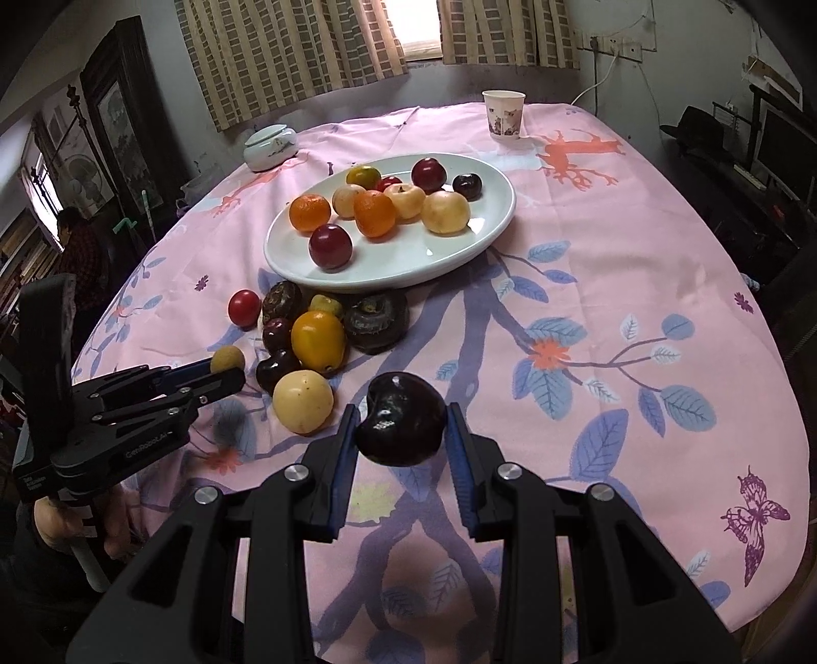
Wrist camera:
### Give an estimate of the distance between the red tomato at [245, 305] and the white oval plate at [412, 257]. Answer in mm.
about 153 mm

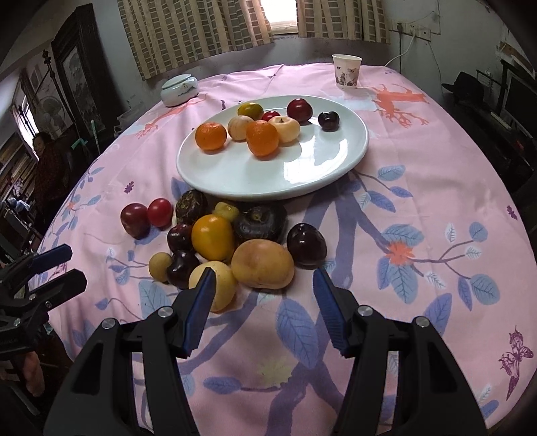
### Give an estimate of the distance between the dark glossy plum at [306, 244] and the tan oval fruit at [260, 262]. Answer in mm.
about 37 mm

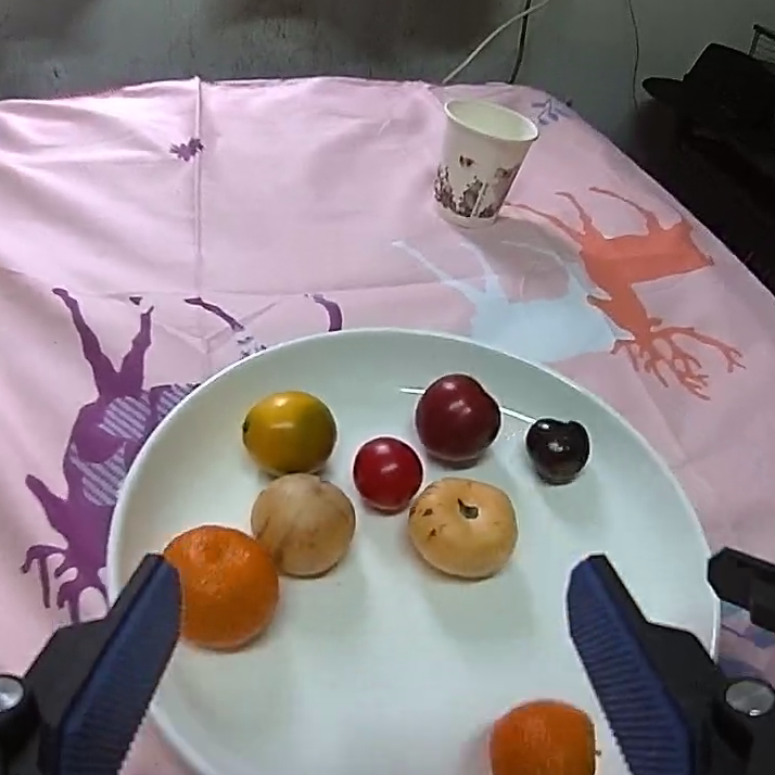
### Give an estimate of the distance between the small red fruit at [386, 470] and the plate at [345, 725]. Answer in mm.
about 110 mm

